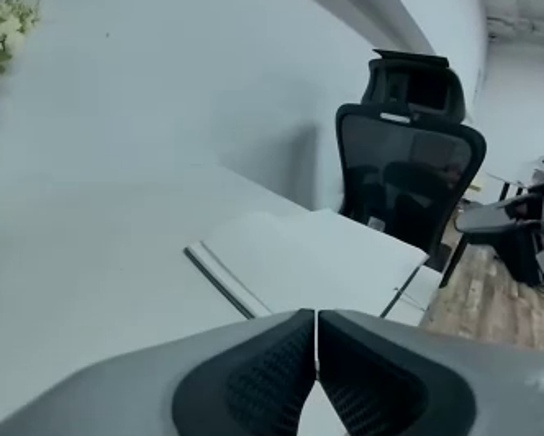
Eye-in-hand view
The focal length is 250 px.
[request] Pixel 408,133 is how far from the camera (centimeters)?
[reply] 63.1 cm
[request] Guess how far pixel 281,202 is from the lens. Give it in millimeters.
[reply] 494 mm
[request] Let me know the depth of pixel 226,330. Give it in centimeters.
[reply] 9.3 cm
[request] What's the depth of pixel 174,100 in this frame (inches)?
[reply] 21.3 in
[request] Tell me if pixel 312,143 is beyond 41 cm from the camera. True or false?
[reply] true
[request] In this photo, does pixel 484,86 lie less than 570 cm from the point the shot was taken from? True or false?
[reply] true
